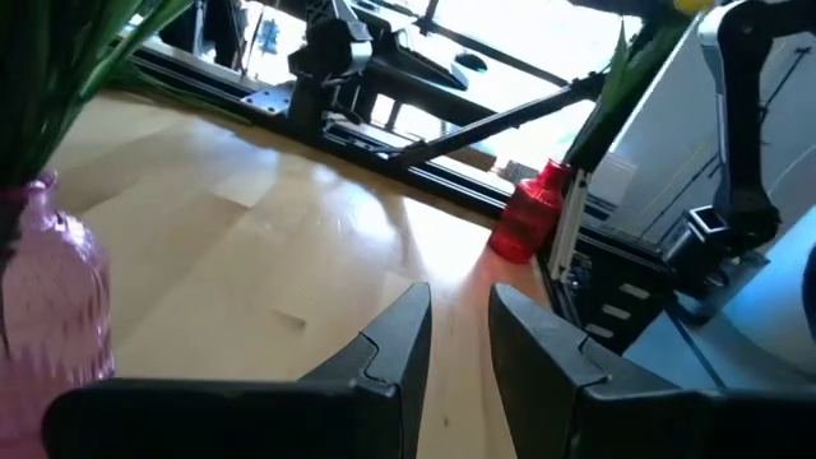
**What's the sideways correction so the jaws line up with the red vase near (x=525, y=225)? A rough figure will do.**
right: 5 inches

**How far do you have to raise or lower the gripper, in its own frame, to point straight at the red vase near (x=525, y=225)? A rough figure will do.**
down: 4 inches

